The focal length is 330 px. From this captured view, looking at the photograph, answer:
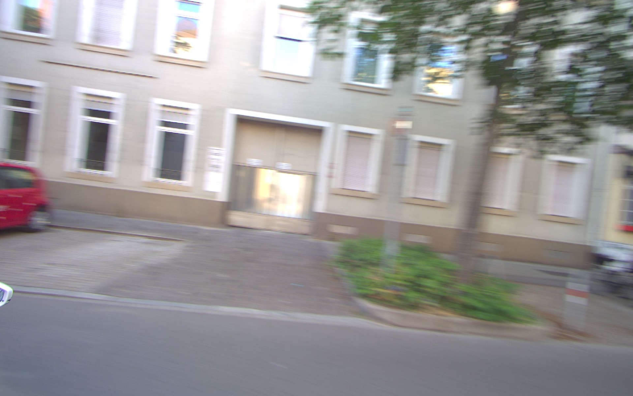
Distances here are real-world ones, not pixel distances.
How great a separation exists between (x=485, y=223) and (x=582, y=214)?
924cm

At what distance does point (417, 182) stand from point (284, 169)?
4693mm

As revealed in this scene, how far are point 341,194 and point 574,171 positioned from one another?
863 cm

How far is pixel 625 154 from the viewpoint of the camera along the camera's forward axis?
11.7 metres

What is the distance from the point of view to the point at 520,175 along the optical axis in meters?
11.5

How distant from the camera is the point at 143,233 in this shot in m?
8.59

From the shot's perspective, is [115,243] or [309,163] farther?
[309,163]

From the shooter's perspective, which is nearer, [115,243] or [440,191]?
[115,243]

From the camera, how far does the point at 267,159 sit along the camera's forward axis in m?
11.5

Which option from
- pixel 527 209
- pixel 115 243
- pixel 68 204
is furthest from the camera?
pixel 527 209

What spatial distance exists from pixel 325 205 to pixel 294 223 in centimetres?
138

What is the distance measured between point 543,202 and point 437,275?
29.8ft

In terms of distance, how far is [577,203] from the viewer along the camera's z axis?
1175 centimetres

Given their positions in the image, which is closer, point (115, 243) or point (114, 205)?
point (115, 243)

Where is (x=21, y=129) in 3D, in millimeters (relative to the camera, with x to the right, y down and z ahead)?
(-11374, -2856, 12479)

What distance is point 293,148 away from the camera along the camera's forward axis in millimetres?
11527

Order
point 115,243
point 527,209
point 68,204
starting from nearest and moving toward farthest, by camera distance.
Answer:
point 115,243 → point 68,204 → point 527,209

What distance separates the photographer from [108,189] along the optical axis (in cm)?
1048

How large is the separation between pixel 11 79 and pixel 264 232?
30.1 feet

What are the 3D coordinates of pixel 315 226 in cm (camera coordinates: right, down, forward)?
(-8, 65, 1133)

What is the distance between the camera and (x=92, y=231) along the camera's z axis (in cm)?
828

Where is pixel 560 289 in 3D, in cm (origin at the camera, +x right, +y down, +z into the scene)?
(637, 208, 853)

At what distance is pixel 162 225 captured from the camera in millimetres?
9941
